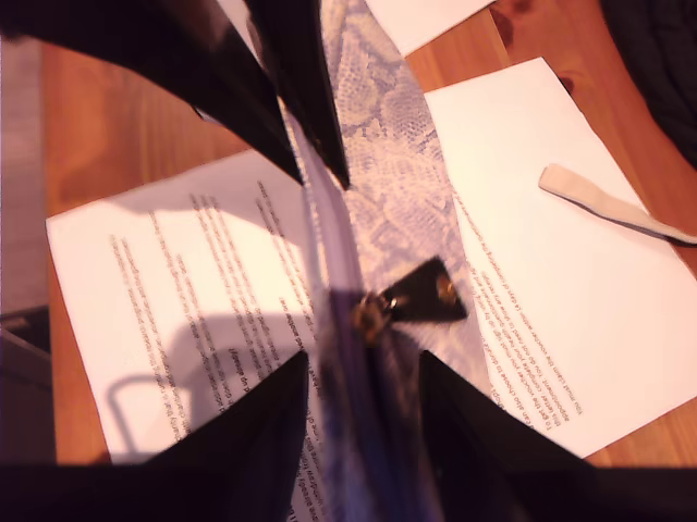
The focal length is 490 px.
Question: Give me the range from the camera to pixel (188, 409).
Answer: 223 millimeters

Question: Which of these two is further from the camera: pixel (558, 163), pixel (220, 337)?
Answer: pixel (558, 163)

Question: Please report how much more distance separates the camera from pixel (266, 335) than from pixel (288, 60).
Answer: 108 millimeters

